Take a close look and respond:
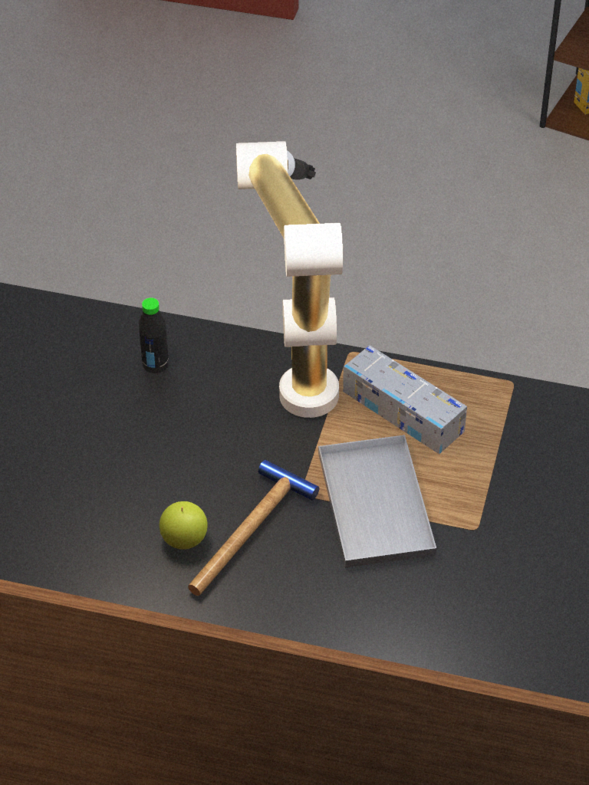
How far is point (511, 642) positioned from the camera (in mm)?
2920

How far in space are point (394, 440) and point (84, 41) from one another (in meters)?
2.434

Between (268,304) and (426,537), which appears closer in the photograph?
(426,537)

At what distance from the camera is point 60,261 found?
180.66 inches

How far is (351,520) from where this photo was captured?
10.129 feet

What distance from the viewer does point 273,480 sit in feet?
10.303

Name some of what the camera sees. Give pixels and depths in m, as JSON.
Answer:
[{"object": "box", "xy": [404, 399], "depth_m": 3.191}, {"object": "hammer", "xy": [254, 520], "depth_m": 3.061}]

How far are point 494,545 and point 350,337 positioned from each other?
1416 mm

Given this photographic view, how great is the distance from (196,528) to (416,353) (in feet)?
4.815

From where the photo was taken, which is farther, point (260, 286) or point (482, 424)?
point (260, 286)

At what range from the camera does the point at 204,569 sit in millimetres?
2990

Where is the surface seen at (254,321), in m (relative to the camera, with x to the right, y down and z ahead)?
(-0.099, -0.174, 4.440)

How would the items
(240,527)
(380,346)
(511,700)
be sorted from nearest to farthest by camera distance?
(511,700) → (240,527) → (380,346)

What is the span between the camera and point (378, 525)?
10.106 feet

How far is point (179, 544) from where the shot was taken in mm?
3014

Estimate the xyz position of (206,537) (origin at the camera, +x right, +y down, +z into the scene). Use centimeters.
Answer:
(-14.9, 24.7, 306.9)

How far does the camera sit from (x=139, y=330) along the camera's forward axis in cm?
326.9

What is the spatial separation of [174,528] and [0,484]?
35.3cm
